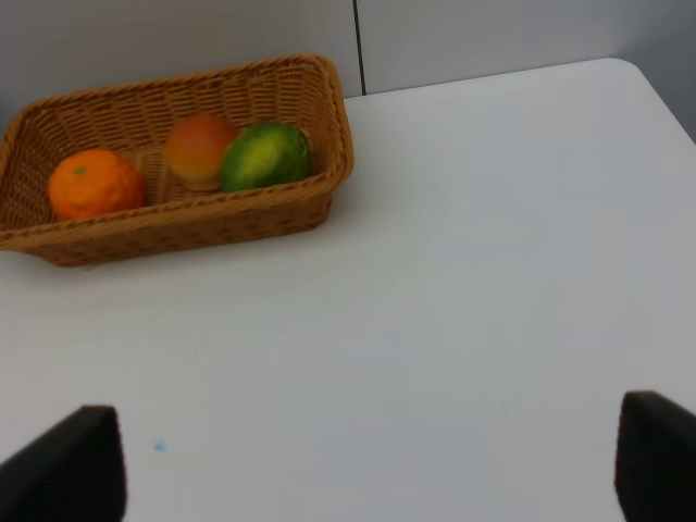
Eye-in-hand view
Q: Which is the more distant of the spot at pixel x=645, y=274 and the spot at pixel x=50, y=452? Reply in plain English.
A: The farther one is the spot at pixel x=645, y=274.
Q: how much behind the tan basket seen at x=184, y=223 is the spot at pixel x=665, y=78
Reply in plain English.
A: By about 20.4 cm.
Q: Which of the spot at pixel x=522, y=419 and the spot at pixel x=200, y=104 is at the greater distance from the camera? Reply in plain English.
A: Probably the spot at pixel x=200, y=104.
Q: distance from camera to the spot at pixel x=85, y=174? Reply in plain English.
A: 50.8 cm.
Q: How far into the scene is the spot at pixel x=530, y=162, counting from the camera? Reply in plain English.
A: About 56.9 cm from the camera.
